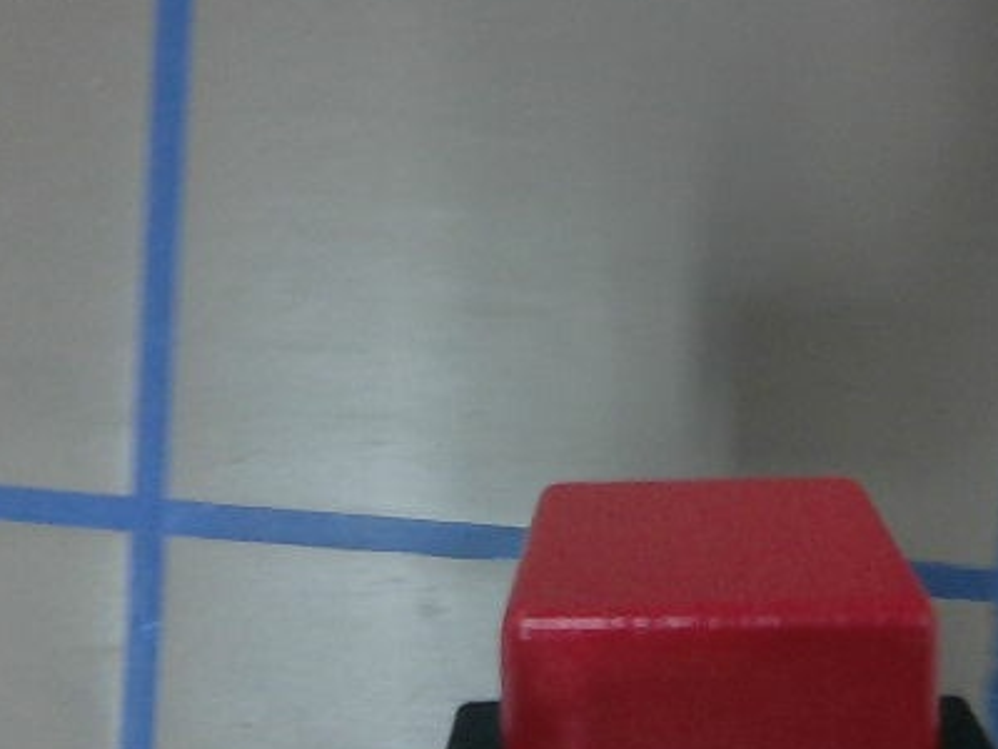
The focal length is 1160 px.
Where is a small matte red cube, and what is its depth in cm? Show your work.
Pixel: (719, 710)
Edge pixels: (502, 710), (934, 710)
Apparent span = 934 - 502 = 432 px
Real span: about 5.0 cm
Distance = focal length * real span / apparent span = 1160 * 5.0 / 432 = 13.4 cm
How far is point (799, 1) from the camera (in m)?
0.29
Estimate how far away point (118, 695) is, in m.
0.33
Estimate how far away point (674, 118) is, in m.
0.30
